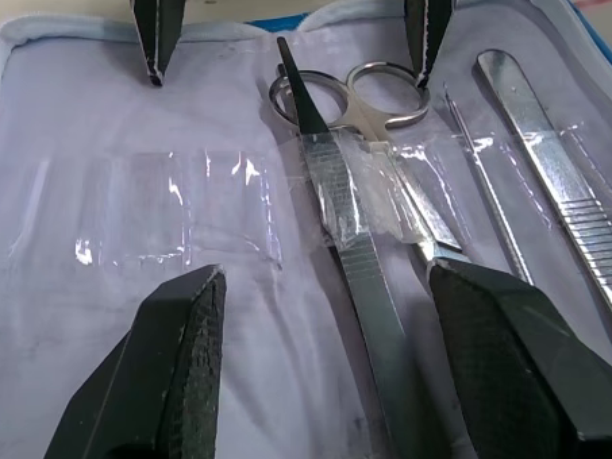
Tell me if the spot at (x=195, y=448) is farther away than the spot at (x=373, y=158). (yes/no)
No.
In this picture, how far from the camera is the spot at (x=262, y=112) (centimeters)?
14.3 centimeters.
Of the spot at (x=193, y=303) and the spot at (x=538, y=95), which sits deeper in the scene?
The spot at (x=538, y=95).
